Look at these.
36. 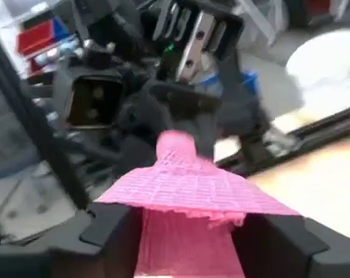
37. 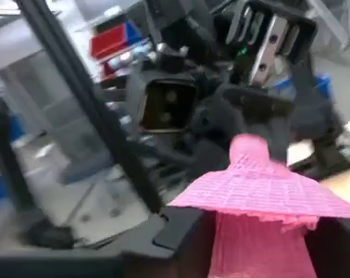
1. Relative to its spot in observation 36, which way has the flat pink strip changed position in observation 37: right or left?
Right
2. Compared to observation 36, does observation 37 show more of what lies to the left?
Yes
